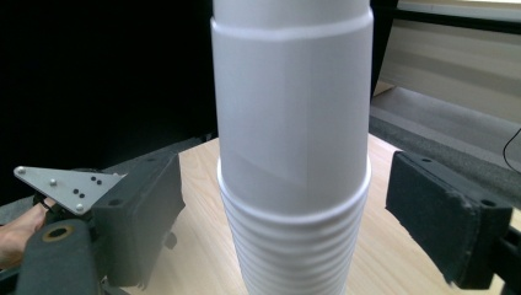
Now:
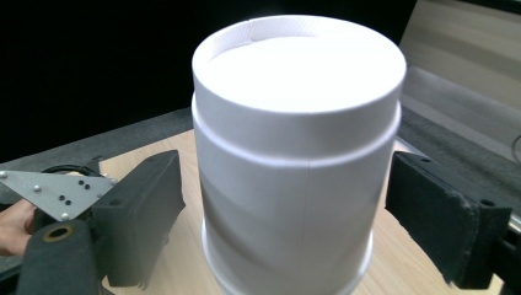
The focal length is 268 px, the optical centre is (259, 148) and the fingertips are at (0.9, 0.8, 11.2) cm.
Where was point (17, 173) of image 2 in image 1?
[34, 169]
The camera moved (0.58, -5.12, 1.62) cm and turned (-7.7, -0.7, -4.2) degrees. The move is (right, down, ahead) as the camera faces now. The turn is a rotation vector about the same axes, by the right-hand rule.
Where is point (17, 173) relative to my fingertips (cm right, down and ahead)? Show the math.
Match in image 1: (34, 169)
Lens distortion: small
With the camera's turn undone = (34, 169) rotated by (7.7, 0.7, 4.2) degrees = (39, 117)
Shift in y = 117 - 173 = -56 px
Pixels from centre = 117 - 148 = -31 px
Depth = (focal length * move down - pixels from centre * move ahead) / shift = (268 * (-5.12) - (-31) * 1.62) / (-56) = (-1372.16 - (-50.22)) / (-56) = -1321.94 / (-56) = 23.6 cm
Right of the camera ≈ -21.5 cm
Down from the camera ≈ 2.3 cm
Offset = (right, down, depth) - fingertips = (-21.5, 2.3, 23.6) - (0.9, 0.8, 11.2) = (-22.4, 1.5, 12.4) cm
Between the fingers? no
